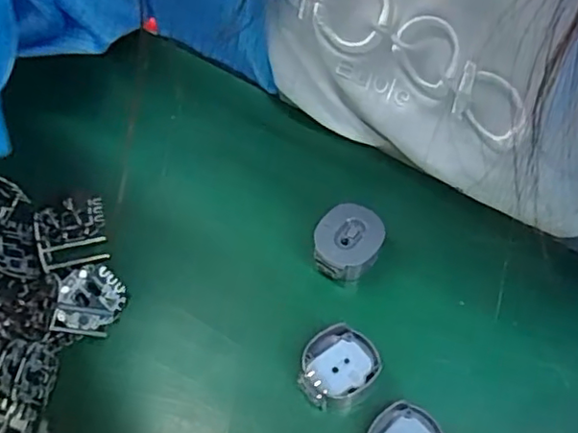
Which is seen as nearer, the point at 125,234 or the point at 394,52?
the point at 394,52

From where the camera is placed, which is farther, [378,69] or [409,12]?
[378,69]

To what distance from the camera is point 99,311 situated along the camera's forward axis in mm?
224

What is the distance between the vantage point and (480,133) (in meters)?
0.202

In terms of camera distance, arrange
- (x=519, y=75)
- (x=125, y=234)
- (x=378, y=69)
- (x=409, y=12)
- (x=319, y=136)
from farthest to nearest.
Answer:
(x=319, y=136)
(x=125, y=234)
(x=378, y=69)
(x=409, y=12)
(x=519, y=75)

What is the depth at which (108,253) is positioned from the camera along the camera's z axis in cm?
24.2

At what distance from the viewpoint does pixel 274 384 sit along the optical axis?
8.53 inches

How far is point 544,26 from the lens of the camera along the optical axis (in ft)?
0.477

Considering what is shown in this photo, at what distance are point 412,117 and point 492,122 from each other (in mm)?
39

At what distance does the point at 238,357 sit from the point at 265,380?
13 millimetres

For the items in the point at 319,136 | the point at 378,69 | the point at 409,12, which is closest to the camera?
the point at 409,12

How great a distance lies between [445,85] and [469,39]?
0.062ft

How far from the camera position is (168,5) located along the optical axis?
0.277 meters

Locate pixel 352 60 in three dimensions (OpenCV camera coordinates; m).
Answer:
(0.024, -0.058, 0.223)

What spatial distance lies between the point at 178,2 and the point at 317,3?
0.082 meters

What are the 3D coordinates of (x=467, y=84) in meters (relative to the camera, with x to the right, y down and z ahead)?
(0.058, -0.043, 0.191)

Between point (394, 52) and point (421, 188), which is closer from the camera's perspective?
point (394, 52)

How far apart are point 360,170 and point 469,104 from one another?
0.074m

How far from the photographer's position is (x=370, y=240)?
229 millimetres

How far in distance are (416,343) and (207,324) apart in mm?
78

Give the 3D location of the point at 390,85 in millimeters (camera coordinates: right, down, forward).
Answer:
(39, -49, 225)

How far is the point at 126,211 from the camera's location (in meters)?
0.249

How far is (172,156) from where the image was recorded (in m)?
0.266
